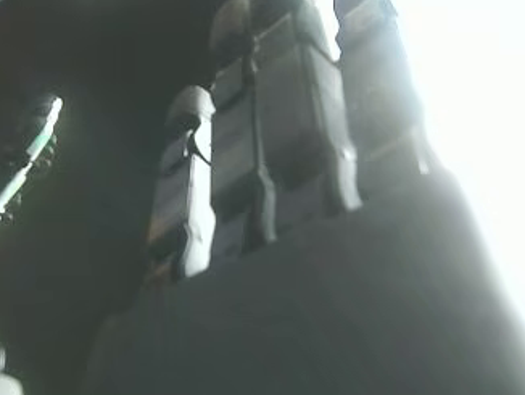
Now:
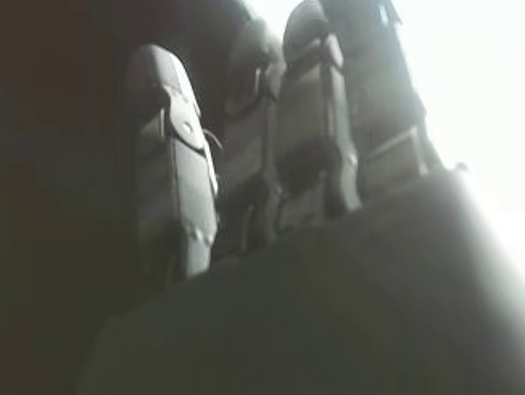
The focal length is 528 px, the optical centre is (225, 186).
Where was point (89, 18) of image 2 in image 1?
[205, 76]
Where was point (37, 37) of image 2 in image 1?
[157, 83]
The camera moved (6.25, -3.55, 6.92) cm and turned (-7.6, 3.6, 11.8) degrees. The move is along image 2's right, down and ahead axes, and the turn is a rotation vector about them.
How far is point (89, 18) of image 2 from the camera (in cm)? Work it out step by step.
Same point in image 1: (205, 76)
Lens distortion: small
With the camera's turn undone = (205, 76) rotated by (7.6, -3.6, -11.8) degrees = (140, 10)
Parallax in x = 140 - 89 = 51 px
Pixels from centre = 140 - 225 = -85 px
Depth = (focal length * move right - pixels from centre * move ahead) / parallax = (528 * 6.25 - (-85) * 6.92) / 51 = (3300 - (-588.2)) / 51 = 3888.2 / 51 = 76.2 cm
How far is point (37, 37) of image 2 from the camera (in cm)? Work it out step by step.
Same point in image 1: (157, 83)
Lens distortion: small
With the camera's turn undone = (157, 83) rotated by (7.6, -3.6, -11.8) degrees = (92, 27)
Parallax in x = 92 - 37 = 55 px
Pixels from centre = 92 - 225 = -133 px
Depth = (focal length * move right - pixels from centre * move ahead) / parallax = (528 * 6.25 - (-133) * 6.92) / 55 = (3300 - (-920.36)) / 55 = 4220.36 / 55 = 76.7 cm
